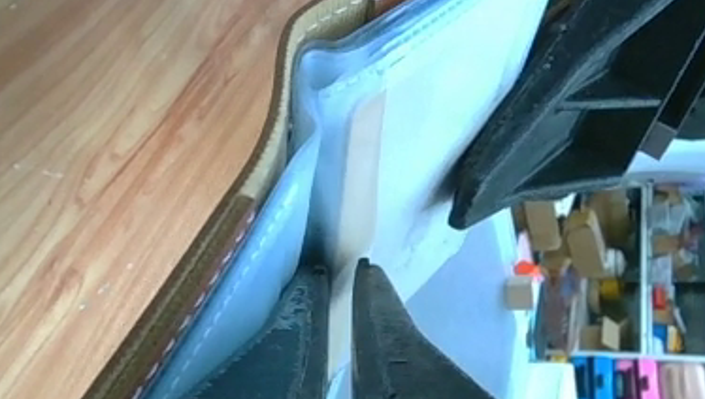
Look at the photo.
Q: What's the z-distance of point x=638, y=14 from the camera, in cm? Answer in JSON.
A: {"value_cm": 17.3}
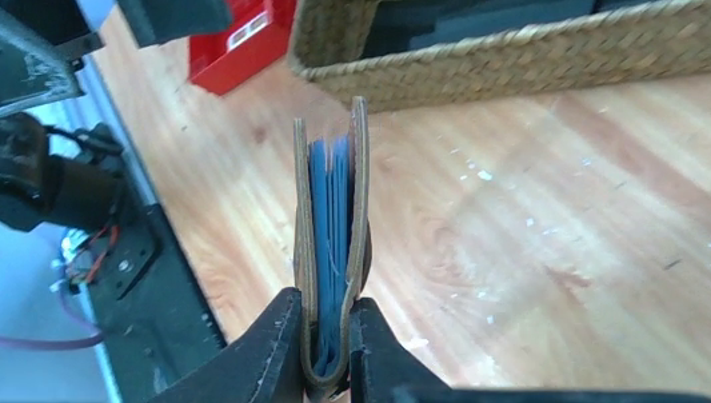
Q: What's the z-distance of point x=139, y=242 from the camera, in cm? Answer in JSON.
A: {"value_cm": 50.0}
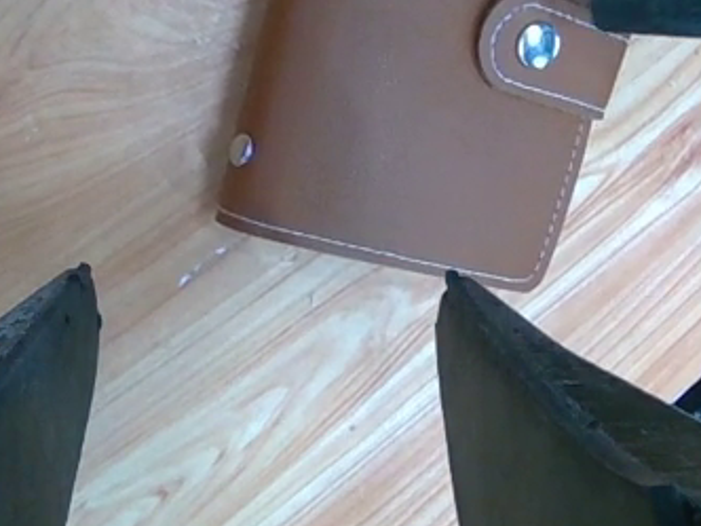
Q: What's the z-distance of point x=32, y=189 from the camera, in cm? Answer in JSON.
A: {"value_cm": 17.4}
